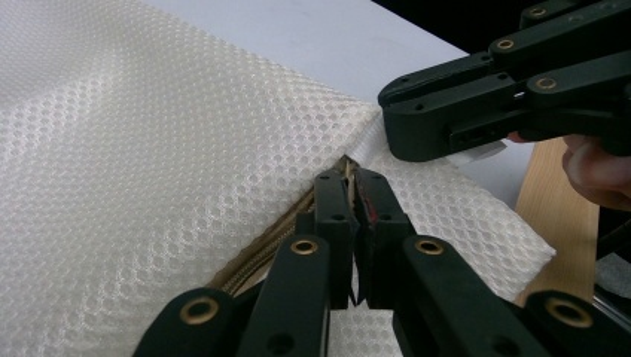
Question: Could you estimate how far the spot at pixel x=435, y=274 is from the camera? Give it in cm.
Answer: Approx. 5.8 cm

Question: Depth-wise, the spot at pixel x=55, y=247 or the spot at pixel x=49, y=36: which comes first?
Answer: The spot at pixel x=55, y=247

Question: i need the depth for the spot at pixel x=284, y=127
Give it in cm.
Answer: Approx. 10.9 cm

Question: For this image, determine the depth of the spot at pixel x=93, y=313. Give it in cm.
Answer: Approx. 8.3 cm

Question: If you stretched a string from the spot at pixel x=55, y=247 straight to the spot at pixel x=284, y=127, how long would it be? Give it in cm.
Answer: Approx. 8.2 cm

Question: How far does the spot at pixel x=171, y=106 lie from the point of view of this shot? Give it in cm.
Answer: Approx. 14.0 cm

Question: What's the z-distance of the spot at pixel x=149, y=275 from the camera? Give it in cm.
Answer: Approx. 8.8 cm

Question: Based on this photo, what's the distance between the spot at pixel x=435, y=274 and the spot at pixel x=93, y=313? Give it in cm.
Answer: Approx. 8.5 cm

